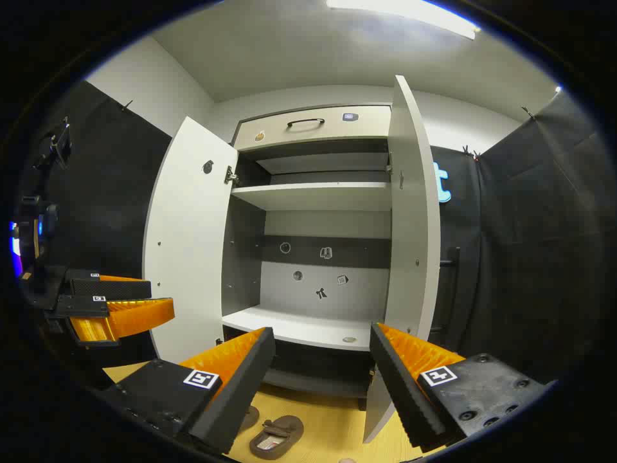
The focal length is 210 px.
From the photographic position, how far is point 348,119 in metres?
0.535

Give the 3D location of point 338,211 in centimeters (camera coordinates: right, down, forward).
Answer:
(11.4, -8.8, 77.1)

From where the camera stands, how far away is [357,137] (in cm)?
52.3

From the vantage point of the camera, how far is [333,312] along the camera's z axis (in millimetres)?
701

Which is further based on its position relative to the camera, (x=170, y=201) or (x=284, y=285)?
(x=284, y=285)

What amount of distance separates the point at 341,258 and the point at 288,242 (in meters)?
0.218

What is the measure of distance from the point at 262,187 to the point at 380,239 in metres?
0.451

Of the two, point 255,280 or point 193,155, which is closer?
point 193,155

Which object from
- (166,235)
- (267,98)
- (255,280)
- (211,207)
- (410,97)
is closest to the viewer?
(410,97)

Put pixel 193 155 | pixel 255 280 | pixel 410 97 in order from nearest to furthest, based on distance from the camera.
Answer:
pixel 410 97, pixel 193 155, pixel 255 280

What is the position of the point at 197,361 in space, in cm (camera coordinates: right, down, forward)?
(-6.5, 8.3, 8.1)

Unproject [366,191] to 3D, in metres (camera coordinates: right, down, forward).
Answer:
(0.162, -0.126, 0.547)

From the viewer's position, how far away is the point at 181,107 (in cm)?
121.0

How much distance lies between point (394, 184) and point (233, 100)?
7.509 ft

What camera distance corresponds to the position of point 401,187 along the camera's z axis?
1.092ft

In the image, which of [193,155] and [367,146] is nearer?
[193,155]

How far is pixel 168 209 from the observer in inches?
14.68

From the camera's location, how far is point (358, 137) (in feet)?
1.714

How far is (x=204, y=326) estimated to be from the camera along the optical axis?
44.7 cm

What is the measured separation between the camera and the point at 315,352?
0.664m

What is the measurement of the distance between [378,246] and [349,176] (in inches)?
13.14

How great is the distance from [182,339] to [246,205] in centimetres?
54.1

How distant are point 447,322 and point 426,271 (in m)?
1.053
